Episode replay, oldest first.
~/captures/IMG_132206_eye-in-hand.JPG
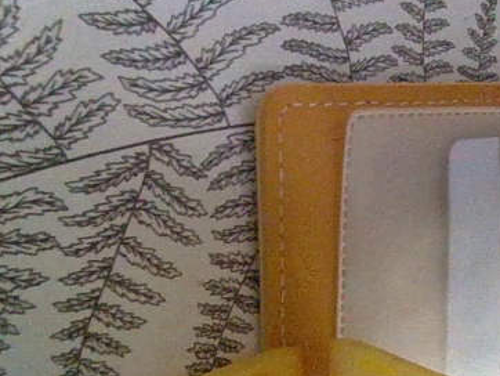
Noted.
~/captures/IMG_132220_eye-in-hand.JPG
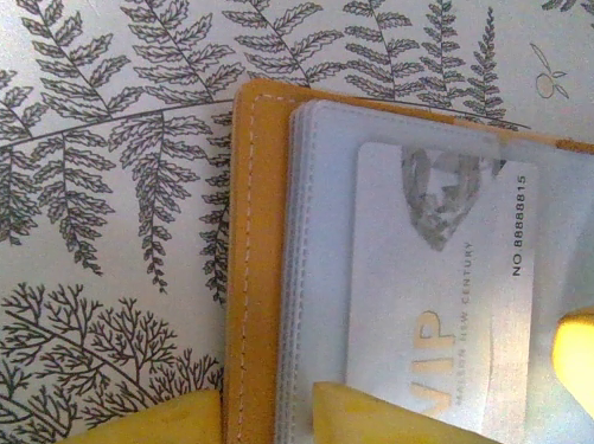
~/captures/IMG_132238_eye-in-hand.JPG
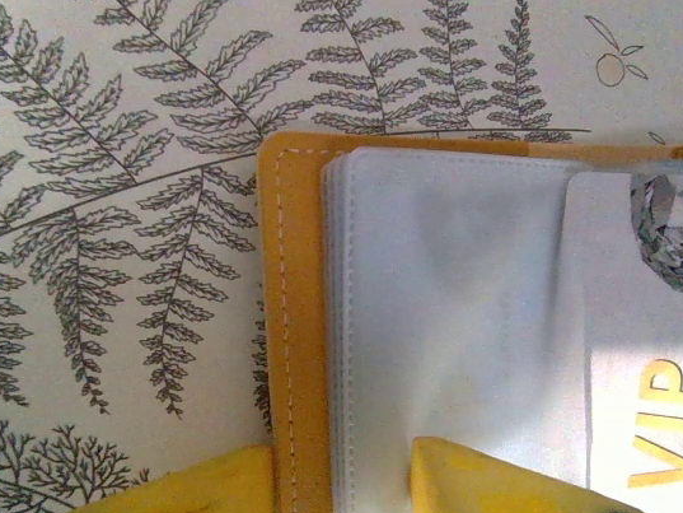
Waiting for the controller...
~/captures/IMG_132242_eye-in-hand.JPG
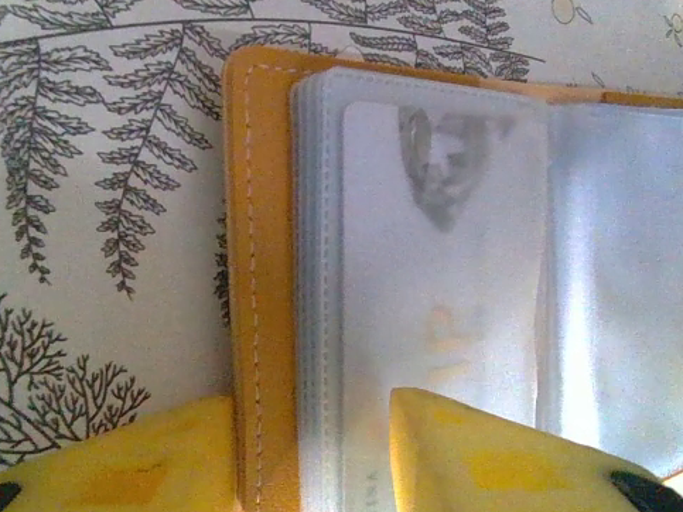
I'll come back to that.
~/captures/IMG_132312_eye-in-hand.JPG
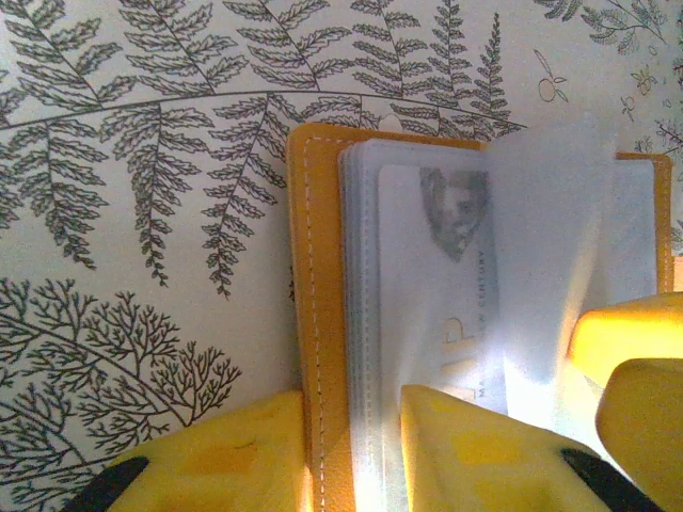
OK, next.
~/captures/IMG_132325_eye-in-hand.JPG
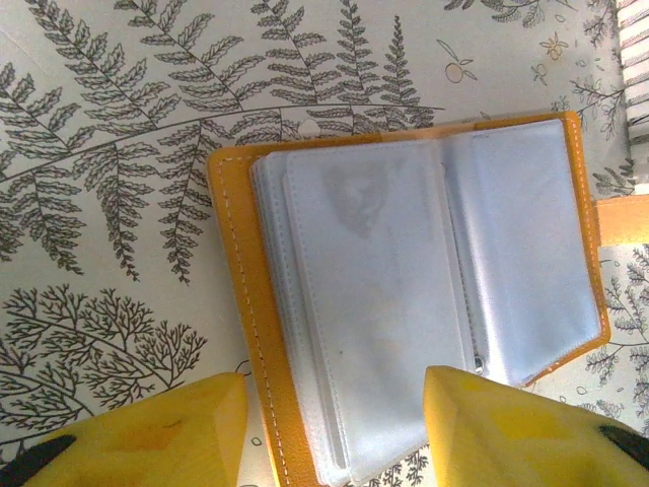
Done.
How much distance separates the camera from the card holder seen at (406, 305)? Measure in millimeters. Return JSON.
{"estimate_mm": 124}
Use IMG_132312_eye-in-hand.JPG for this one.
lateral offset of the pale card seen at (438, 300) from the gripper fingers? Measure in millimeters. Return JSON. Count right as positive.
{"right_mm": 20}
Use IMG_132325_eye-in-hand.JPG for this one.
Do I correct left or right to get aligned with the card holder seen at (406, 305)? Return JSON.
{"estimate": "right"}
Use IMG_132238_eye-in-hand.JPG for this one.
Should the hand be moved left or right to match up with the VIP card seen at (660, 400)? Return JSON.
{"estimate": "right"}
